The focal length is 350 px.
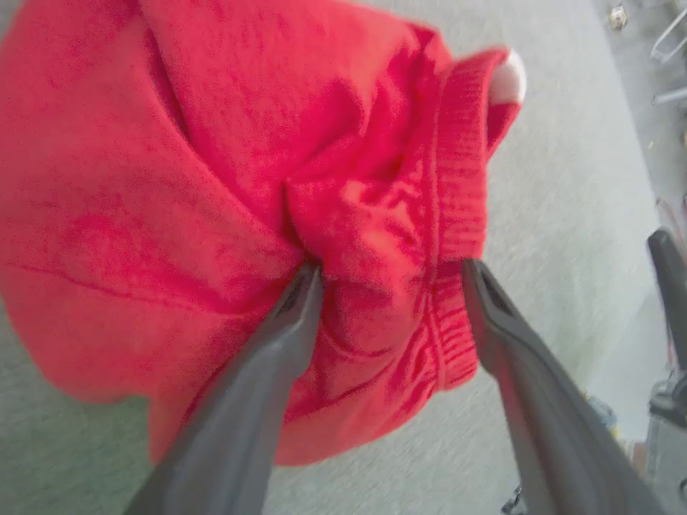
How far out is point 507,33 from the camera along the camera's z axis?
284mm

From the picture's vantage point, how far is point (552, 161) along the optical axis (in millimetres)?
298

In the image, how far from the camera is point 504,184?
24.1 cm

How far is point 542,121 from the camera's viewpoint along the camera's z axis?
0.974 feet

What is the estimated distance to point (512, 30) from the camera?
11.61 inches

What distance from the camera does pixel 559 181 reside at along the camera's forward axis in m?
0.29

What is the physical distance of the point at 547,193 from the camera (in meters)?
0.28
